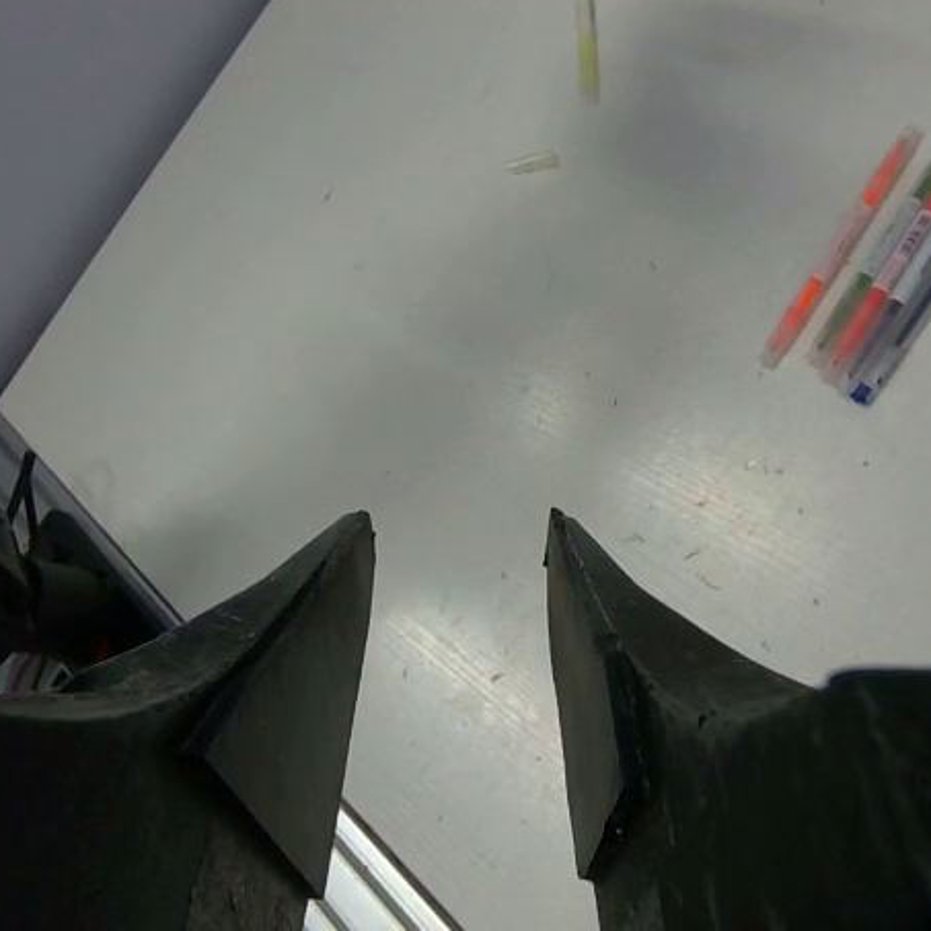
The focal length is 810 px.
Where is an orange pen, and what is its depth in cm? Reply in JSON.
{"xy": [901, 155], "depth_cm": 43.2}
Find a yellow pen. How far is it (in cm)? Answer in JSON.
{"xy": [588, 77], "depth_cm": 54.9}
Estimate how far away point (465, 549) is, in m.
0.475
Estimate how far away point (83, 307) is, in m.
0.721
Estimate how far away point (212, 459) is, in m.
0.590
